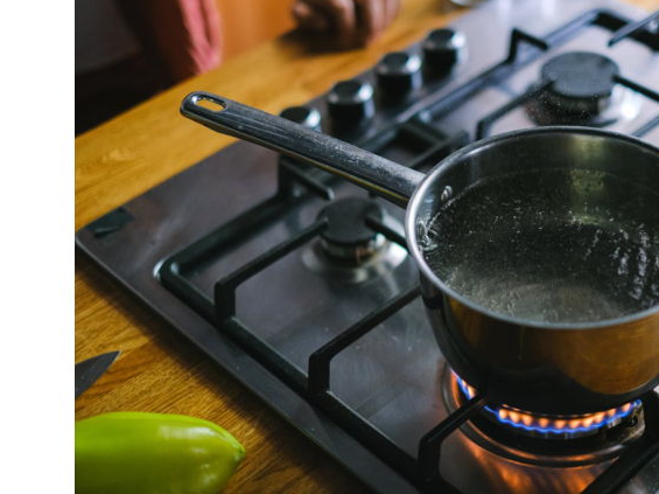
Set the gripper width for the burner cap @ (580, 81): how wide is it? Tell me briefly.
=> The true width of the burner cap @ (580, 81) is 0.05 m.
Say the depth of the pot rim @ (575, 131). Tell me briefly.
=> The pot rim @ (575, 131) is at a depth of 0.79 m.
Sanity check: how long is the gas burner @ (549, 429) really? Answer in a sentence.
=> From one end to the other, the gas burner @ (549, 429) is roughly 0.11 m.
Between the gas burner @ (549, 429) and the burner cap @ (580, 81), which is further from where the shot was taken? Answer in a sentence.
=> Between the burner cap @ (580, 81) and the gas burner @ (549, 429), the greater distance from the camera belongs to the burner cap.
